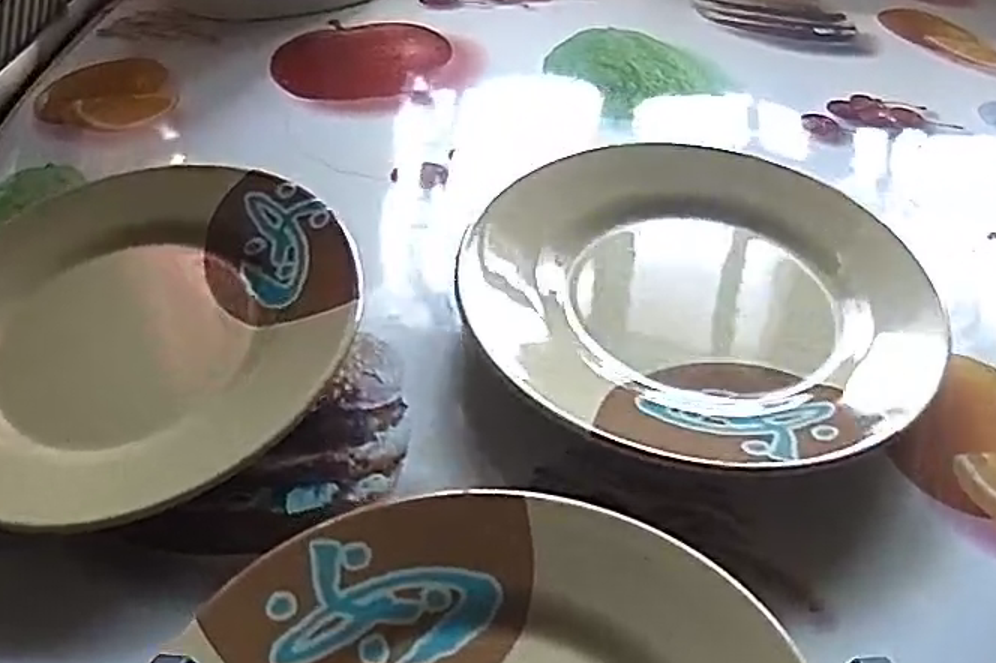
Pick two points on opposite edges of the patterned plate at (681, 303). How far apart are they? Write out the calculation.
Physical size ≈ 14.4 cm
Opposite edges: (473, 229), (938, 384)
Size in the image = √((938 − 473)² + (384 − 229)²) = 490 px
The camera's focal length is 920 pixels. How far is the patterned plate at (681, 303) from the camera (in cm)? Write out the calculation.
Distance from the camera = focal length × physical size / size in the image = 920 × 14.4 / 490 = 27.0 cm
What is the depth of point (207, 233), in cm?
28.4
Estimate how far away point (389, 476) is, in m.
0.238
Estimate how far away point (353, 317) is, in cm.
24.7
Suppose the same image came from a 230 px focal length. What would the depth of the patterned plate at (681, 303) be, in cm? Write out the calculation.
Distance from the camera = focal length × physical size / size in the image = 230 × 14.4 / 490 = 6.8 cm
